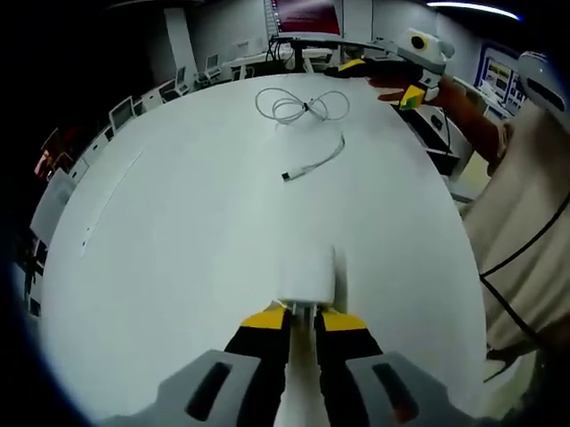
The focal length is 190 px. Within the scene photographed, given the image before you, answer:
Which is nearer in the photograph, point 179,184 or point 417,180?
point 417,180

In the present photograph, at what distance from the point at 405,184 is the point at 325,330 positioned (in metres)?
0.184

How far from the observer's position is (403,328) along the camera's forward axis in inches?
4.38

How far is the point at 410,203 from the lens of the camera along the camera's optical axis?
0.176 metres

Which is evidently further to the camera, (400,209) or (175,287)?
(400,209)

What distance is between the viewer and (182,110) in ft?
1.449

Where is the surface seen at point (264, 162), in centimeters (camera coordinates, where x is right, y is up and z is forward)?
(-4.3, 7.2, 22.8)

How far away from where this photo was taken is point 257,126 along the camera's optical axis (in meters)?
0.287

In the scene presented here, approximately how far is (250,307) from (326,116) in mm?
305

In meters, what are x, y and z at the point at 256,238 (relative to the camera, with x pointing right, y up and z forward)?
(-0.038, -0.018, 0.167)

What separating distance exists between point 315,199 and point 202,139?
252mm

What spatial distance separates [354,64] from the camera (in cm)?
19.7

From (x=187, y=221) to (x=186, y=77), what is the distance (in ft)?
12.868

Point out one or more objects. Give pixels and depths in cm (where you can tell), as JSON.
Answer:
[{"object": "white table", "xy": [178, 231], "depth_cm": 17.7}, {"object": "white Type-C cable", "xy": [301, 108]}, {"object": "white charger adapter", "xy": [307, 276], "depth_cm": 11.1}]

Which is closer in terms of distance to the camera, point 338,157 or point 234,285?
point 234,285

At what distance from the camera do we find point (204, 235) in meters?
0.173

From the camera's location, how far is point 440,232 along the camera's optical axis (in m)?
0.154

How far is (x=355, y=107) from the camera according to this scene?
31.8 centimetres
